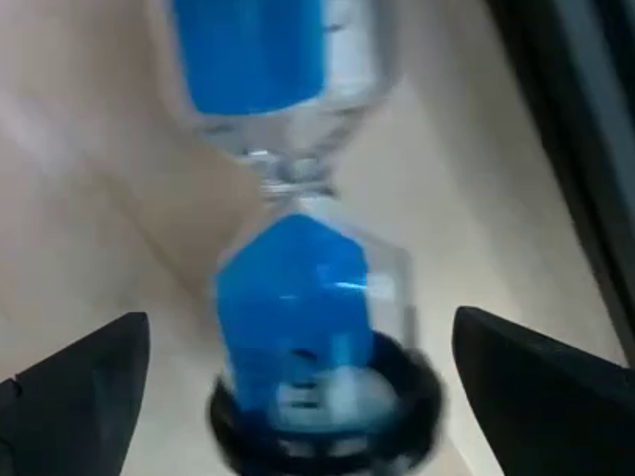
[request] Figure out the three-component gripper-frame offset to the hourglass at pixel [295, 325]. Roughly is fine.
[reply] 0 inches to the left, 1 inch up, 1 inch back.
